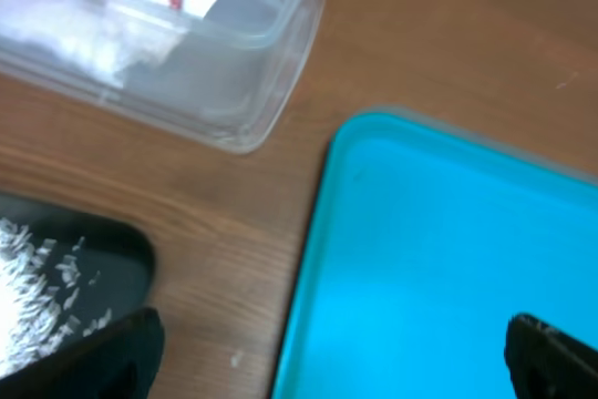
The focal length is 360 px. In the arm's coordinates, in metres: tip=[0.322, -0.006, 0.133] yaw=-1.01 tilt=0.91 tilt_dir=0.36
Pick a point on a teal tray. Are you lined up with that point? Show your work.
Teal tray: pixel (464, 237)
Where the gripper would land if it went straight down: (273, 348)
Offset right in the image ≈ 0.143 m
Offset up in the image ≈ 0.085 m
Image right, in the arm's axes = (cos(yaw), sin(yaw)) = (cos(-1.01), sin(-1.01)) = (0.532, -0.847)
Image up, in the arm's axes = (-sin(yaw), cos(yaw)) = (0.847, 0.532)
Move = offset right × image right + offset up × image up = 0.143 × (0.532, -0.847) + 0.085 × (0.847, 0.532) = (0.148, -0.076) m
Target = tip + move = (0.322, -0.006) + (0.148, -0.076) = (0.470, -0.082) m
Length of the move = √(0.148² + (-0.076)²) = 0.166 m
Lined up (within 0.02 m)? 0.166 ≥ 0.02, so no
